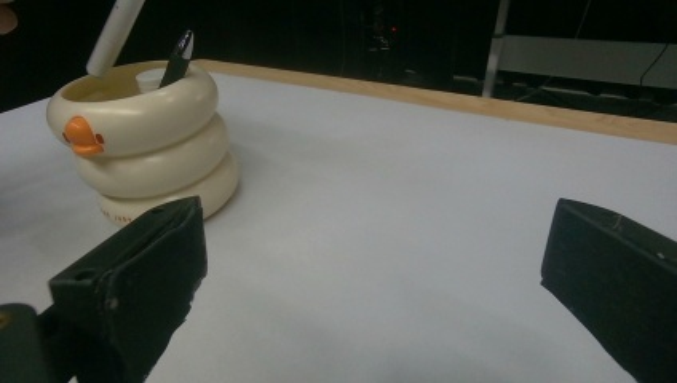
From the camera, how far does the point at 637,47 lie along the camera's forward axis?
1.274m

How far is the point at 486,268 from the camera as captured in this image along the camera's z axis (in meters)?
0.206

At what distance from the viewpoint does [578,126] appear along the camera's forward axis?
1.228 ft

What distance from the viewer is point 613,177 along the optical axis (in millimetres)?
266

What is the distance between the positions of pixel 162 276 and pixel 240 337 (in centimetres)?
12.9

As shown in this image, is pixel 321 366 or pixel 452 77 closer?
pixel 321 366

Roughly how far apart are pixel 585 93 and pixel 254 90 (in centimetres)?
198.6

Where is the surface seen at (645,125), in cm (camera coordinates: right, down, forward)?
(32.8, -7.0, 36.7)

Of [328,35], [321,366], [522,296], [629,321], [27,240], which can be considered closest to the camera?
[629,321]

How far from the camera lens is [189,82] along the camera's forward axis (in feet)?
0.713

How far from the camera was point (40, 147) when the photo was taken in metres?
0.377

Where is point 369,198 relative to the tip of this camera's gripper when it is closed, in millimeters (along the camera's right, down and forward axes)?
(15, -1, 155)

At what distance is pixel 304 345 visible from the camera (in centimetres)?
17.5

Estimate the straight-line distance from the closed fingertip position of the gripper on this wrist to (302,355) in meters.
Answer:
0.099

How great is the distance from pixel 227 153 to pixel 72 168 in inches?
7.30

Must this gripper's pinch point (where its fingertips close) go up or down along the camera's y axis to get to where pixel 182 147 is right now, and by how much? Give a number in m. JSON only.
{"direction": "up", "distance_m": 0.034}

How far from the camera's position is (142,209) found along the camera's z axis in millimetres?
229

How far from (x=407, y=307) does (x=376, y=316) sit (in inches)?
0.73

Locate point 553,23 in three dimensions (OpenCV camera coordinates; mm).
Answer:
(933, -729, 1493)

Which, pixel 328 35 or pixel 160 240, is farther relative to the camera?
pixel 328 35

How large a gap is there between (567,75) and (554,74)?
48mm

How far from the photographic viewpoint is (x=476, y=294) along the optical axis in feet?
0.631

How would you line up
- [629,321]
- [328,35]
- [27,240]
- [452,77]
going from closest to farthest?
[629,321]
[27,240]
[328,35]
[452,77]

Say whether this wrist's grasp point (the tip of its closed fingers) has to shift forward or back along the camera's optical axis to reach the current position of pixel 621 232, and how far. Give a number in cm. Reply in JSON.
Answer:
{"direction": "back", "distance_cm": 4.6}

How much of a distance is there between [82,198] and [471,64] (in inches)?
69.39

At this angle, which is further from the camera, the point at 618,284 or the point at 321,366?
the point at 321,366

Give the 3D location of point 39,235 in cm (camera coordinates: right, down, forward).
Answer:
(-22.4, 3.3, 25.8)
